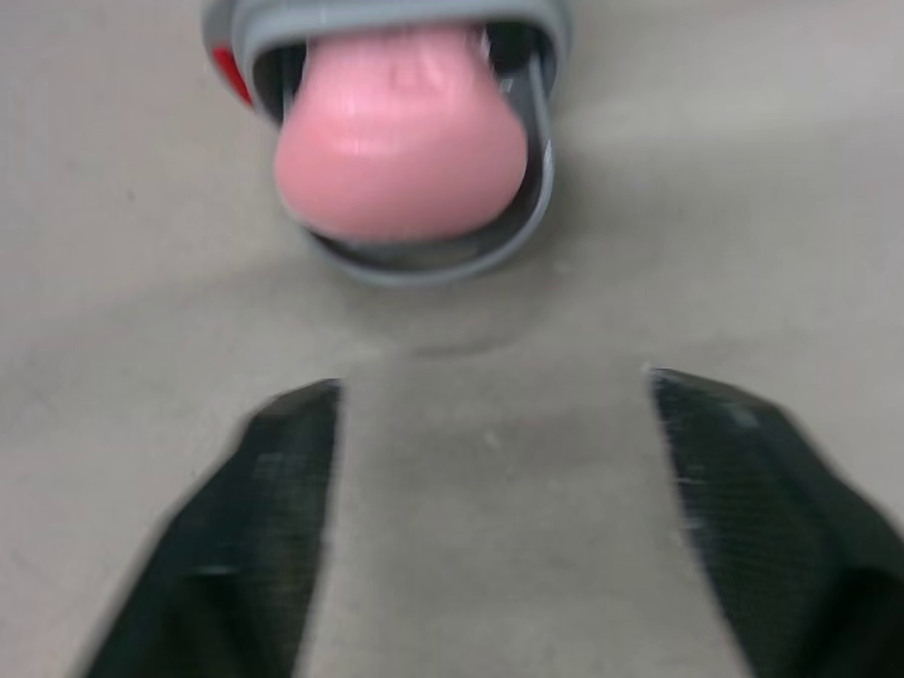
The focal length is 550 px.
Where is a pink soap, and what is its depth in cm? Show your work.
Pixel: (403, 147)
Edges: (280, 141), (523, 128)
Size in the image = sqrt((523 - 280)**2 + (141 - 128)**2) = 243 px
Actual size ~ 4.3 cm
Distance from the camera = focal length * actual size / size in the image = 550 * 4.3 / 243 = 9.7 cm
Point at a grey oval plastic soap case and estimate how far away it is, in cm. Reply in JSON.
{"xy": [262, 34], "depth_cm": 9.0}
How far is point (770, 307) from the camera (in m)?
0.114
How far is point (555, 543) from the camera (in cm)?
10.4
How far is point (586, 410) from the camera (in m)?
0.110
